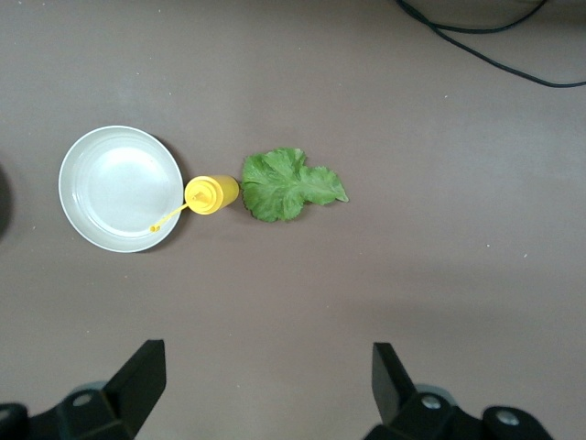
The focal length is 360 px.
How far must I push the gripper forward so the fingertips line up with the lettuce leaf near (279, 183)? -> approximately 408 millimeters
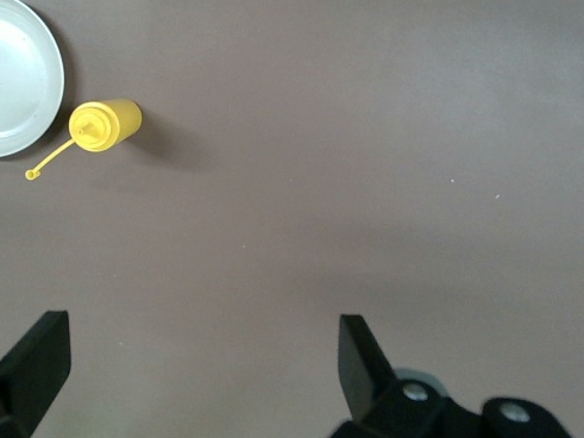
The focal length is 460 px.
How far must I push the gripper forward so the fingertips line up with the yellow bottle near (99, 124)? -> approximately 269 millimeters
